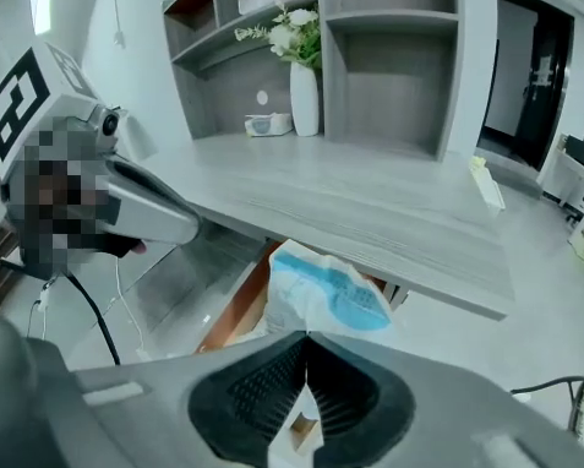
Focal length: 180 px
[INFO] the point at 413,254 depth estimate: 13.8 cm
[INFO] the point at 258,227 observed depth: 19.5 cm
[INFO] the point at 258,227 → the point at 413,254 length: 15.1 cm
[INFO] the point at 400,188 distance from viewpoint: 22.4 cm
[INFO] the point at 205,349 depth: 22.4 cm
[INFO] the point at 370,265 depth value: 13.7 cm
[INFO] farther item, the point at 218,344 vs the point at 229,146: the point at 229,146
